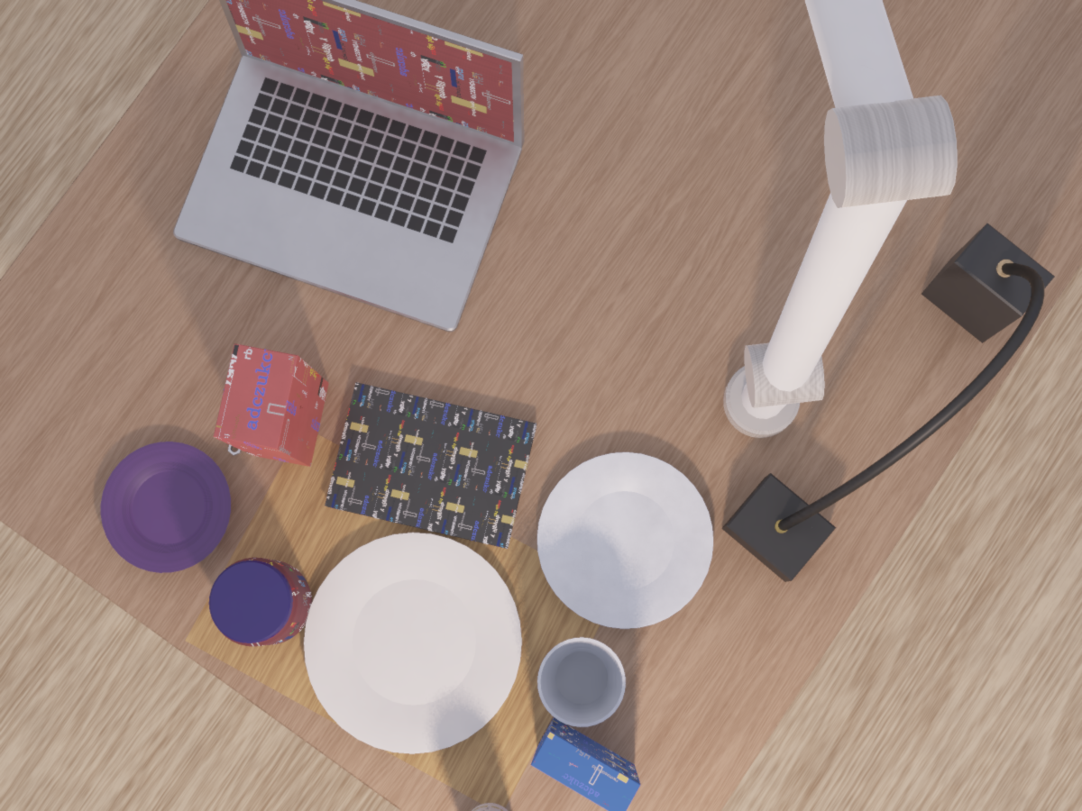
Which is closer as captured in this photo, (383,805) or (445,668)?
(445,668)

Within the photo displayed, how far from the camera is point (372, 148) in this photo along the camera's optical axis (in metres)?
1.62

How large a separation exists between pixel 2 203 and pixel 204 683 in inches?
32.61

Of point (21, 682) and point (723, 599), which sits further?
point (21, 682)

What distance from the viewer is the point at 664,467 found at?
155.9 cm

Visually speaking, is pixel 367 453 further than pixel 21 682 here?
No

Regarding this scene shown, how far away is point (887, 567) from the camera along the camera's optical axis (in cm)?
221.5

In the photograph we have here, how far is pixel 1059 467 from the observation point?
2.23m

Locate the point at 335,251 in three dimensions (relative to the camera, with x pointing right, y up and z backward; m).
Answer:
(-0.225, 0.168, -1.609)

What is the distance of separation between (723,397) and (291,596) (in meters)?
0.50

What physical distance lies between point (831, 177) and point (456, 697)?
0.83 metres

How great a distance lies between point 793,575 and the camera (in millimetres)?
1501

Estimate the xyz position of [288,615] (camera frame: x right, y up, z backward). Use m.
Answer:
(-0.252, -0.210, -1.471)

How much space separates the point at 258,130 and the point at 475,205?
258 millimetres

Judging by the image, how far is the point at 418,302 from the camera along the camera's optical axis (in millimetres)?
1599

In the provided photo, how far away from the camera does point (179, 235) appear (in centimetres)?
161.7

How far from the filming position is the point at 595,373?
1.59m
